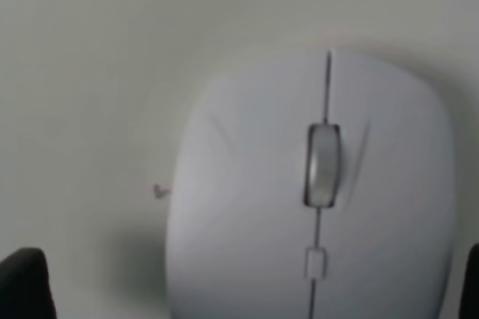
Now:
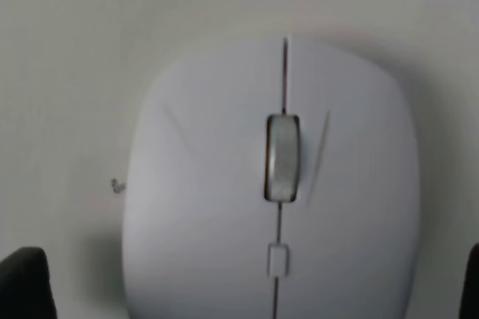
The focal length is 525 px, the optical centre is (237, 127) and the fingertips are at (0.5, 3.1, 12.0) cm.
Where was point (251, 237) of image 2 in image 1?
[292, 240]
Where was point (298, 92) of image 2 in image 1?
[340, 103]
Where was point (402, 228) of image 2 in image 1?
[438, 232]
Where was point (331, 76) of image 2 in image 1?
[372, 86]
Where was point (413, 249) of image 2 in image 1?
[448, 252]
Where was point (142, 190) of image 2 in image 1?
[186, 193]
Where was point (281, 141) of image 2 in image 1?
[322, 149]
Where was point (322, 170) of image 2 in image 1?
[360, 177]
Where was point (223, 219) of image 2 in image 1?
[264, 222]
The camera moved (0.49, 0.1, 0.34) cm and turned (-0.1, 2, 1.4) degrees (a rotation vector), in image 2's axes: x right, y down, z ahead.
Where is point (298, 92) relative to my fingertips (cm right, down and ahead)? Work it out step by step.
Same point in image 1: (340, 103)
Lens distortion: small
With the camera's turn undone = (340, 103) rotated by (0.1, -2, -1.4) degrees = (320, 100)
Disparity in x = 320 - 298 = 22 px
Pixels from centre = 320 - 237 = 83 px
Depth = (focal length * move right - pixels from centre * move ahead) / disparity = (525 * 0.49 - 83 * 0.34) / 22 = (257.25 - 28.22) / 22 = 229.03 / 22 = 10.4 cm
Right of the camera = (x - centre x) * depth / focal length = (298 - 237) * 10.4 / 525 = 1.2 cm
Down from the camera = (y - centre y) * depth / focal length = (92 - 127) * 10.4 / 525 = -0.7 cm
Offset = (right, down, depth) - fingertips = (1.2, -0.7, 10.4) - (0.5, 3.1, 12.0) = (0.7, -3.8, -1.6) cm
Between the fingers? no
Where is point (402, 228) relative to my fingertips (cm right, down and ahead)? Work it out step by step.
Same point in image 1: (438, 232)
Lens distortion: small
With the camera's turn undone = (438, 232) rotated by (0.1, -2, -1.4) degrees = (420, 225)
Disparity in x = 420 - 402 = 18 px
Pixels from centre = 420 - 237 = 183 px
Depth = (focal length * move right - pixels from centre * move ahead) / disparity = (525 * 0.49 - 183 * 0.34) / 18 = (257.25 - 62.22) / 18 = 195.03 / 18 = 10.8 cm
Right of the camera = (x - centre x) * depth / focal length = (402 - 237) * 10.8 / 525 = 3.4 cm
Down from the camera = (y - centre y) * depth / focal length = (228 - 127) * 10.8 / 525 = 2.1 cm
Offset = (right, down, depth) - fingertips = (3.4, 2.1, 10.8) - (0.5, 3.1, 12.0) = (2.9, -1.0, -1.2) cm
Between the fingers? maybe
